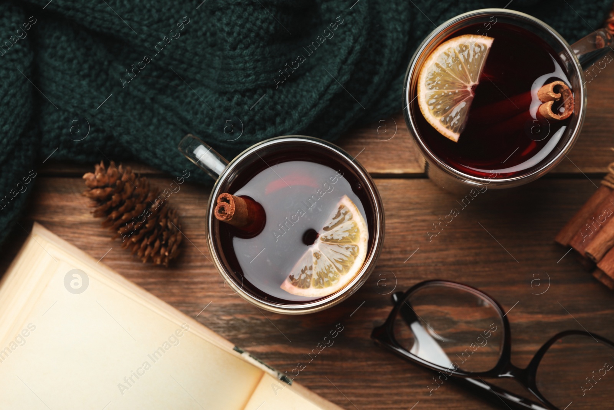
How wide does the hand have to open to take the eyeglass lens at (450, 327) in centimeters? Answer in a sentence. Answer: I'd estimate 5.6 centimetres.
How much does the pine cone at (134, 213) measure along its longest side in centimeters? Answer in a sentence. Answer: I'd guess 6.0 centimetres.
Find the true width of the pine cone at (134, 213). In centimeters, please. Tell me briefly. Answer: About 3.2 centimetres.
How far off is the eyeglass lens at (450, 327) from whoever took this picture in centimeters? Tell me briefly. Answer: Close to 31.1 centimetres.
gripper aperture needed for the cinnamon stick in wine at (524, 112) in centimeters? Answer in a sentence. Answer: My estimate is 1.7 centimetres.
